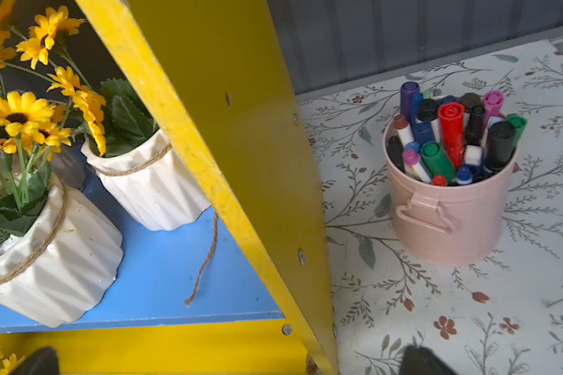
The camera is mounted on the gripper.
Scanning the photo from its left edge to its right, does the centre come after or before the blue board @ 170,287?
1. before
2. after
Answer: 2
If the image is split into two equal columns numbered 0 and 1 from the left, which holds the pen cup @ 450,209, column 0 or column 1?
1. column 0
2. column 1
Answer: 2
